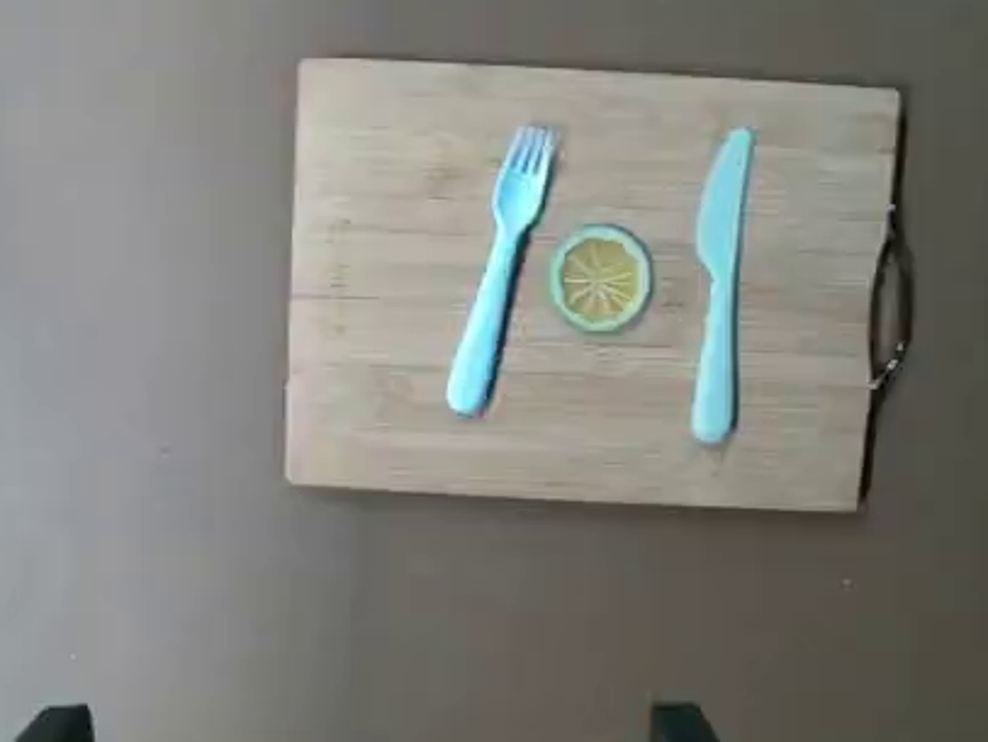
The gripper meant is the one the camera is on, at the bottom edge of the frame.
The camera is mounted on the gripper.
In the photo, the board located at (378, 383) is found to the left of the gripper.
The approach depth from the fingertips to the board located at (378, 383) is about 39.1 cm.
